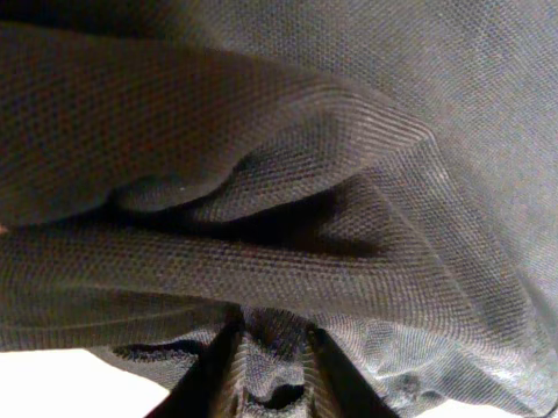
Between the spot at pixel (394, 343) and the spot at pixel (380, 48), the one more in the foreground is the spot at pixel (380, 48).
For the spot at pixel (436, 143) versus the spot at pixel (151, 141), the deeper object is the spot at pixel (436, 143).
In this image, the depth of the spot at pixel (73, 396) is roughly 10.9 centimetres.
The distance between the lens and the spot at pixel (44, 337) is 7.8 centimetres.
